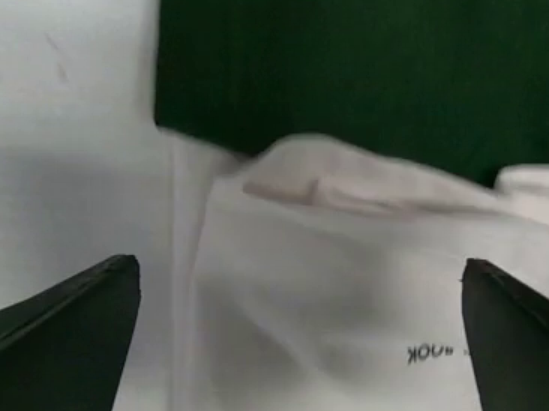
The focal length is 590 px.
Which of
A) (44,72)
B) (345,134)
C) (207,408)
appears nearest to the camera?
(44,72)

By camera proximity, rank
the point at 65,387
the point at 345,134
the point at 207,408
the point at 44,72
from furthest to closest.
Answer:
the point at 207,408, the point at 345,134, the point at 44,72, the point at 65,387

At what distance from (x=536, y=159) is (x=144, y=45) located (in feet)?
0.464

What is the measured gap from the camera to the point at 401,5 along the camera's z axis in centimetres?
17.9

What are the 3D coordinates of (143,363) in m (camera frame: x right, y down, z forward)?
(-0.046, 0.055, 0.210)

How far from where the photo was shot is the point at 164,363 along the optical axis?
21.2 centimetres

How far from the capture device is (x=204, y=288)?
20.4 centimetres

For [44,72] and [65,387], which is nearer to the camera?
[65,387]

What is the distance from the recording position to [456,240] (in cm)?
19.7

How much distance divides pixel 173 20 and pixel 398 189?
0.088 metres

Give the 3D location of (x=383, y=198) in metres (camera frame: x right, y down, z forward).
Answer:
(0.037, -0.002, 0.195)

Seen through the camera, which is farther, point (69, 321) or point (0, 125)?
point (0, 125)

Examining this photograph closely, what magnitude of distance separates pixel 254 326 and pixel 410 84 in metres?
0.099

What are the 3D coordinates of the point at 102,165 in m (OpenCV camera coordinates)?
(-0.052, -0.012, 0.184)

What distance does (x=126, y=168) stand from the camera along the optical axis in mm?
185

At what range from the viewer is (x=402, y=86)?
0.190 m

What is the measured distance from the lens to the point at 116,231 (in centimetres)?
19.2

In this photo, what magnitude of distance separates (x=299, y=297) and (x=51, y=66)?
10.6 cm

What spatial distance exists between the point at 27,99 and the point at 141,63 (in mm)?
34

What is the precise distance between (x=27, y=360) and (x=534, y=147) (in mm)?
180

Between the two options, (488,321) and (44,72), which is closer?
(488,321)

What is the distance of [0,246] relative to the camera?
0.615 ft

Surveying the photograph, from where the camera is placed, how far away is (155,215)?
0.630 feet
